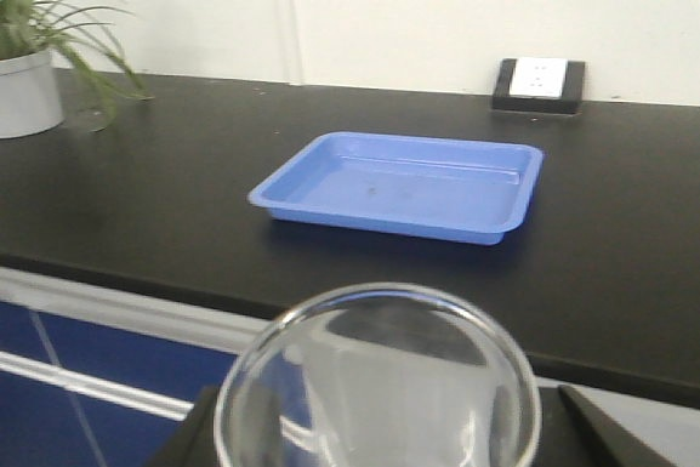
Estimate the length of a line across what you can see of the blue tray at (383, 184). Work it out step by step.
True size ≈ 32.6 cm
Opposite edges: (270, 176), (529, 196)
Apparent size = √((529 - 270)² + (196 - 176)²) = 260 px
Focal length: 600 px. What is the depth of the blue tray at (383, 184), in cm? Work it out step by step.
Distance = focal length · true size / apparent size = 600 · 32.6 / 260 = 75.2 cm
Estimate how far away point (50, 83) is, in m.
1.058
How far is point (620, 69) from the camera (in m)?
1.045
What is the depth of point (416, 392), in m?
0.124
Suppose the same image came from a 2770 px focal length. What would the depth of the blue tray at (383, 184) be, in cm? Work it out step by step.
Distance = focal length · true size / apparent size = 2770 · 32.6 / 260 = 347.3 cm
